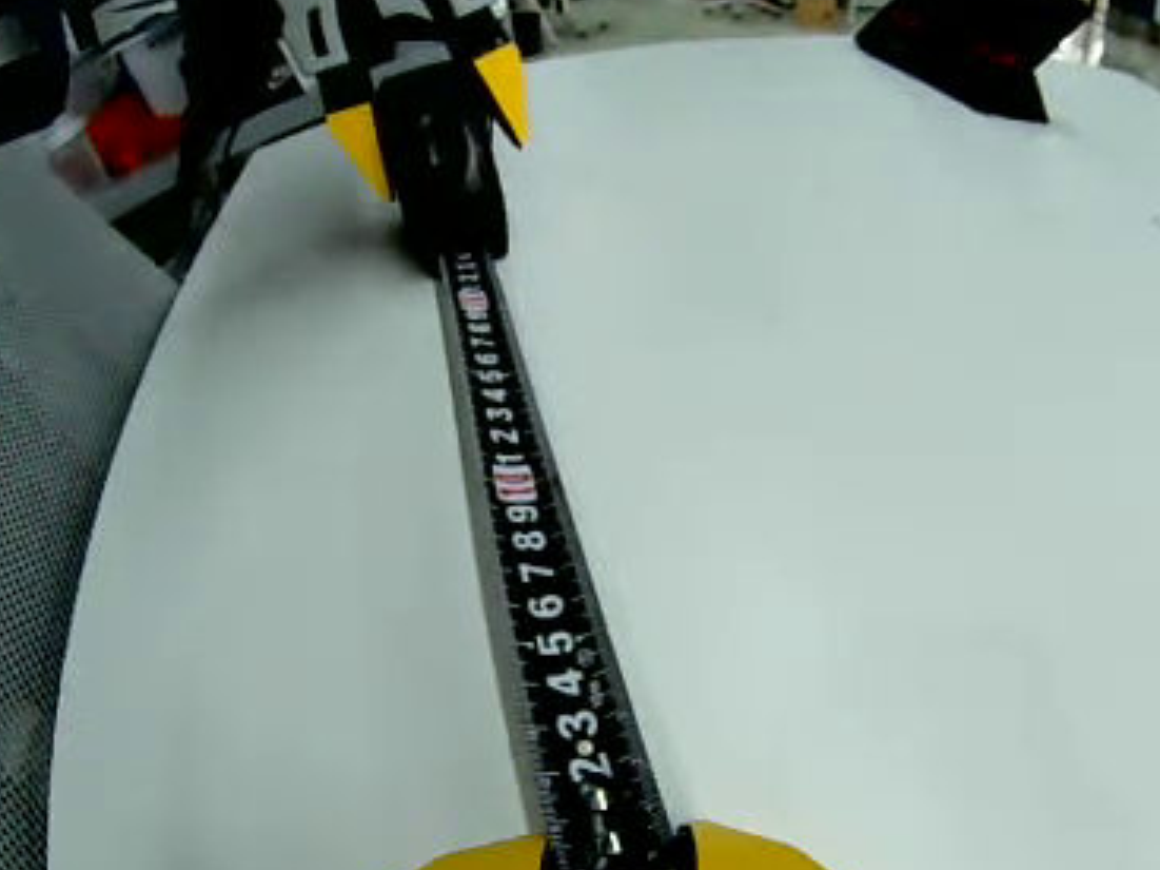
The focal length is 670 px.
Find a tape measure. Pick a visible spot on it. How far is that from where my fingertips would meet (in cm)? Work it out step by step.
Where the fingertips would meet: at (635, 810), depth ~ 12.5 cm
Tape measure: at (605, 820), depth ~ 11.6 cm
Forward = object depth - fingertip depth = 11.6 - 12.5 = -0.9 cm
Right of the fingertips ~ -0.6 cm
Down from the fingertips ~ -0.2 cm
Distance = sqrt(forward**2 + right**2 + down**2) = sqrt((-0.9)**2 + (-0.6)**2 + (-0.2)**2) = 1.1 cm
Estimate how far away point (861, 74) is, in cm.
45.5
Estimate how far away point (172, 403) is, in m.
0.241
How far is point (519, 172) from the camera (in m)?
0.339
